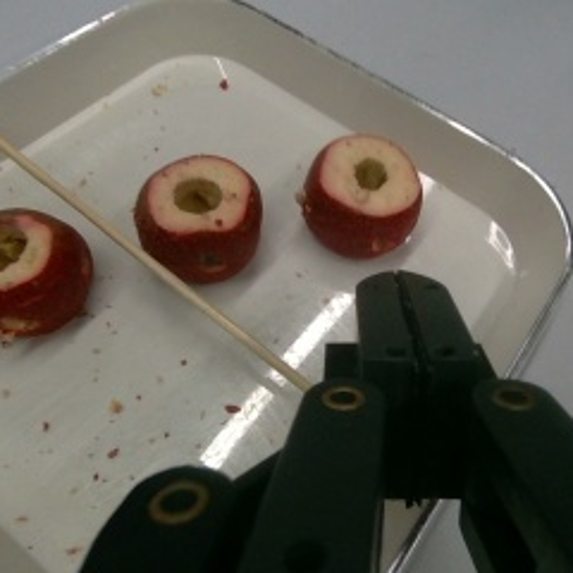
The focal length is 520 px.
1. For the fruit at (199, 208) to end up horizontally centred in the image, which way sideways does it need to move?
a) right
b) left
a
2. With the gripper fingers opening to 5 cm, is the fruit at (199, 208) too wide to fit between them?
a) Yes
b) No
b
